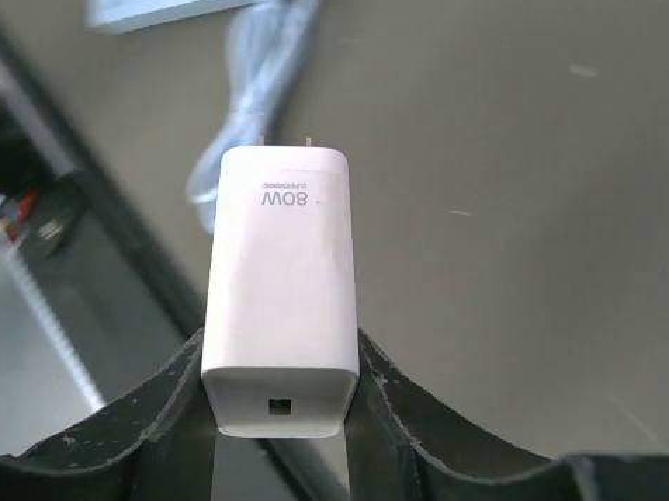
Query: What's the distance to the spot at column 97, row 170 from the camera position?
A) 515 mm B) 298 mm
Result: A) 515 mm
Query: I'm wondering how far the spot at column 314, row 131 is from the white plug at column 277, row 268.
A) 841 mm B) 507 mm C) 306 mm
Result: C) 306 mm
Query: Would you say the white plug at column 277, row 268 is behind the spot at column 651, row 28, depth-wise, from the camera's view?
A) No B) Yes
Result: A) No
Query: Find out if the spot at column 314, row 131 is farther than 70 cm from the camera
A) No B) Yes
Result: A) No
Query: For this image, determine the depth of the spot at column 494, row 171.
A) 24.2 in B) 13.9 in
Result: B) 13.9 in
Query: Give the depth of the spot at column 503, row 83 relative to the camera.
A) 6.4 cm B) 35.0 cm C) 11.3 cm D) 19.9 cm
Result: B) 35.0 cm
